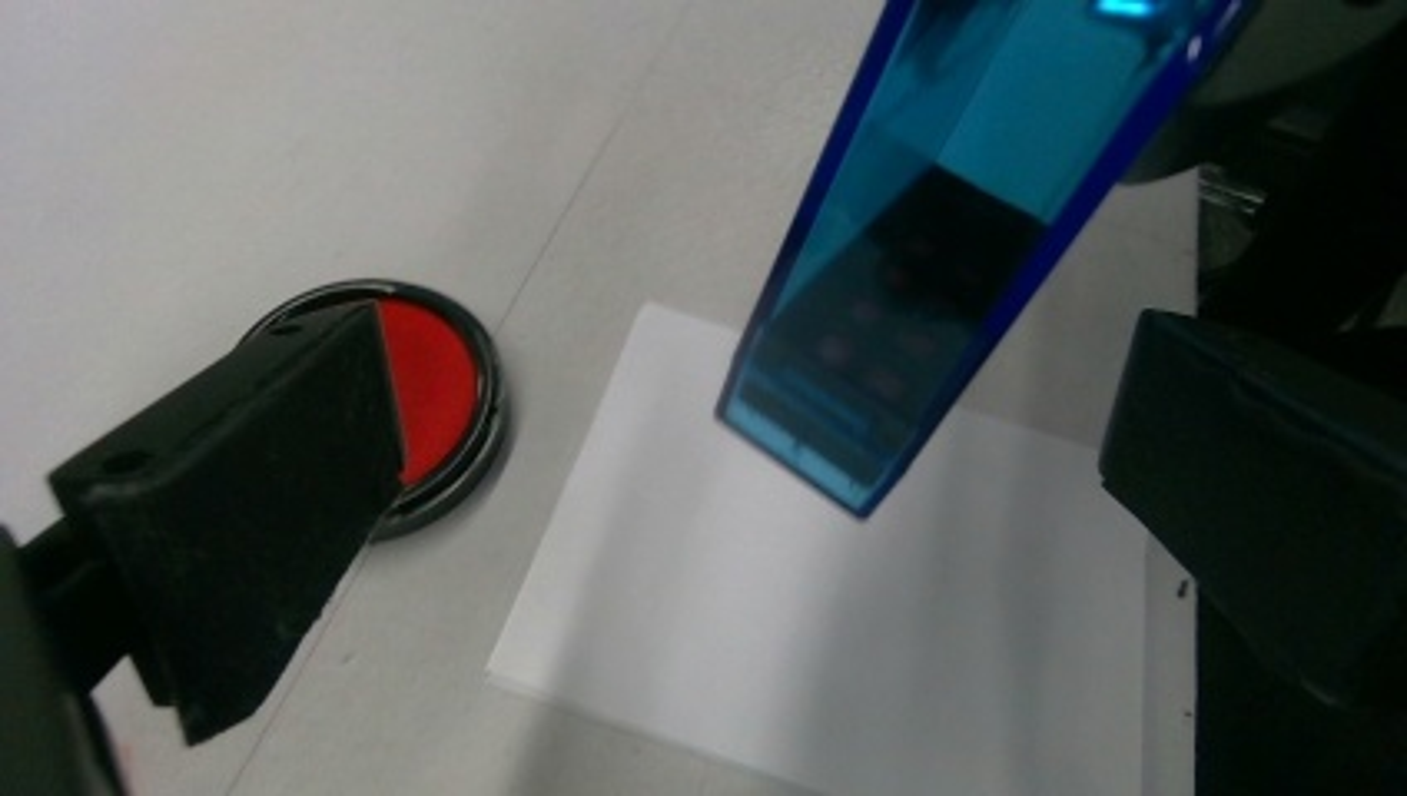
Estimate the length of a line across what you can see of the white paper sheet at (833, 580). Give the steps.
Actual span ≈ 14.8 cm
Opposite edges: (565, 492), (1138, 681)
Span in pixels = √((1138 - 565)² + (681 - 492)²) = 603 px
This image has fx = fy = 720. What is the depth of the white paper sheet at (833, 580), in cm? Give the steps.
Depth = focal length · actual span / span in pixels = 720 · 14.8 / 603 = 17.7 cm
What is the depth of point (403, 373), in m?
0.180
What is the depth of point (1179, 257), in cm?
23.9
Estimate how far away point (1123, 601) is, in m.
0.183
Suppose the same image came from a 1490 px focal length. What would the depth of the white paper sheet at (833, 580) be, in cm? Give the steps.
Depth = focal length · actual span / span in pixels = 1490 · 14.8 / 603 = 36.6 cm
